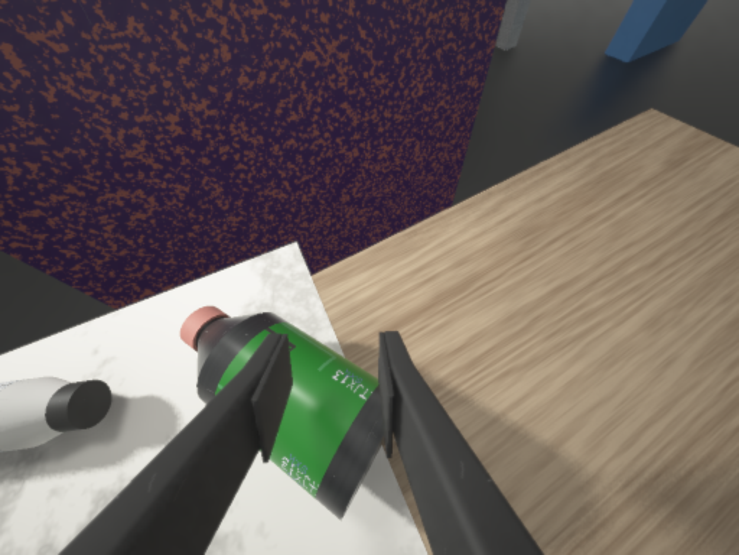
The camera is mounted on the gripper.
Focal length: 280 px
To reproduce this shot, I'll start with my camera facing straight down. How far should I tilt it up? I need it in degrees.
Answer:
32
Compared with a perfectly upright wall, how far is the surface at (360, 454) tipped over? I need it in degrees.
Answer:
84
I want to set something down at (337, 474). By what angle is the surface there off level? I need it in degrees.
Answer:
29
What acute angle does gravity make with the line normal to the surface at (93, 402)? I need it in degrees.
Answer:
90
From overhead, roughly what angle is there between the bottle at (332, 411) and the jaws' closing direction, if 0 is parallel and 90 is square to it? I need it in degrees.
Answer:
34
